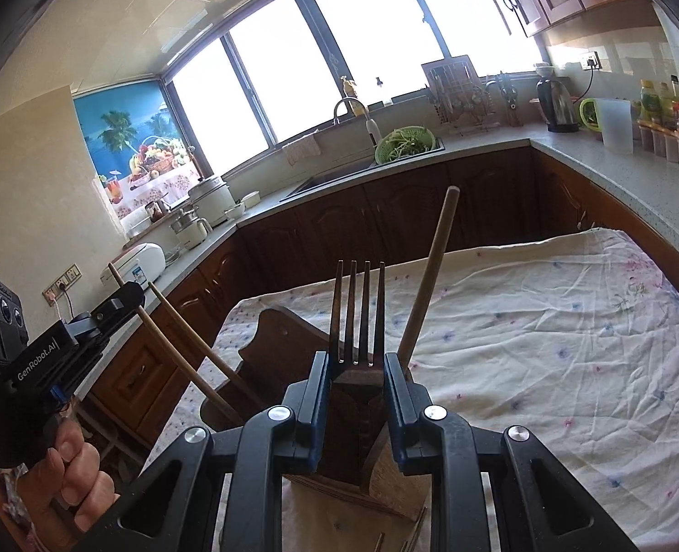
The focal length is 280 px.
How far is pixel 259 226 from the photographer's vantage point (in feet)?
4.490

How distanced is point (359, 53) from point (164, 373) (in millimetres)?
1978

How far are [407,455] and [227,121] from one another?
2.341m

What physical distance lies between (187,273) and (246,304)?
26.98 inches

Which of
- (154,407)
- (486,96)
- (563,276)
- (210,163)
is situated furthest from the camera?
(210,163)

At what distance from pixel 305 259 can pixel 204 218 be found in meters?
0.739

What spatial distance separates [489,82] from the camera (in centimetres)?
96.6

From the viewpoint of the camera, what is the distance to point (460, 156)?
36.66 inches

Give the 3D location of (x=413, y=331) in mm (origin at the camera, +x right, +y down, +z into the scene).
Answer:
(32, 24, 118)

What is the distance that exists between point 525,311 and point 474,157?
84.4 cm

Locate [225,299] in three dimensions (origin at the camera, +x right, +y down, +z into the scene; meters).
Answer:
(-0.548, 0.107, 1.269)

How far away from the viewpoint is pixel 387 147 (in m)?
1.278

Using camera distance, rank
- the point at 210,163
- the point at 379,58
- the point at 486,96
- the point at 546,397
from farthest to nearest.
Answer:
1. the point at 210,163
2. the point at 379,58
3. the point at 486,96
4. the point at 546,397

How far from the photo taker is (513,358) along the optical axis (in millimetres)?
250

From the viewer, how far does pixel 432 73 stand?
3.495ft

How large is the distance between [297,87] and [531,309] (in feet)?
6.334

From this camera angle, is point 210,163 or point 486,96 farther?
point 210,163

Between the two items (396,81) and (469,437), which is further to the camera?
(396,81)

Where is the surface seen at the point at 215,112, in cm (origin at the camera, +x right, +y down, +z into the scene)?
(-100.0, -130.0, 180.0)

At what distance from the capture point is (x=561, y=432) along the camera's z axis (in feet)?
0.519

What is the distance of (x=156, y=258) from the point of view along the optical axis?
3.823 feet

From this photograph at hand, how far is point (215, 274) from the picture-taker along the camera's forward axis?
1.243 m

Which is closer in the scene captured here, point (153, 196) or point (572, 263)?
point (572, 263)
